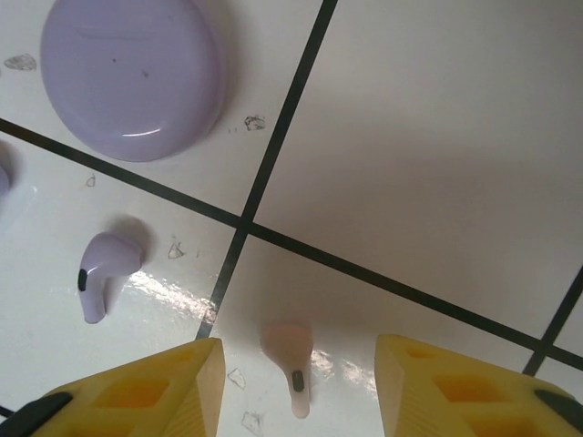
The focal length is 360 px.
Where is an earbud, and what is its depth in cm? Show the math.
Location: (112, 255)
Endpoints: (81, 300), (127, 238)
Size in pixels = sqrt((127 - 81)^2 + (300 - 238)^2) = 77 px
Real size: about 2.4 cm
Depth = focal length * real size / size in pixels = 360 * 2.4 / 77 = 11.2 cm
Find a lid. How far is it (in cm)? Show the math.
Location: (134, 79)
Endpoints: (44, 80), (225, 80)
Size in pixels = 225 - 44 = 181 px
Real size: about 4.7 cm
Depth = focal length * real size / size in pixels = 360 * 4.7 / 181 = 9.3 cm
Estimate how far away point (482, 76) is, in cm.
10.0
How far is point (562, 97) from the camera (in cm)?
9.9
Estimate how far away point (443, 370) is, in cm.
7.0
